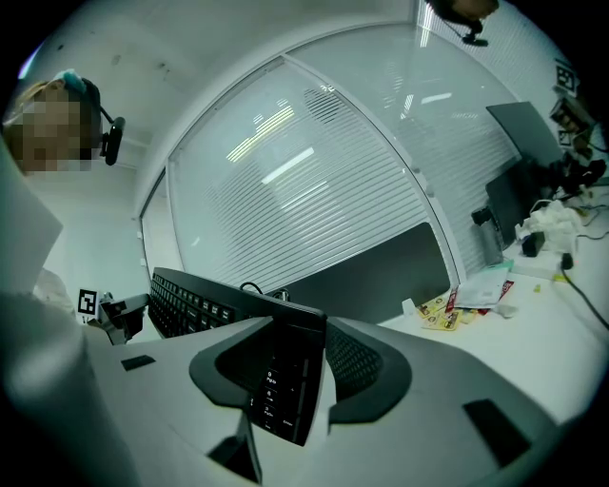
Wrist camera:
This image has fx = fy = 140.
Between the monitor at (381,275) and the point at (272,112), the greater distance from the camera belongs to the point at (272,112).
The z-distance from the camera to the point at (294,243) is 510 millimetres.
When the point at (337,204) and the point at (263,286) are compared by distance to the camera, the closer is the point at (337,204).
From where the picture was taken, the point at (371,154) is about 411 millimetres away.
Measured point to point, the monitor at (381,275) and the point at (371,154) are 398 millimetres apart.
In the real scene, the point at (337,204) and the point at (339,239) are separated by 117 millimetres, point to point.
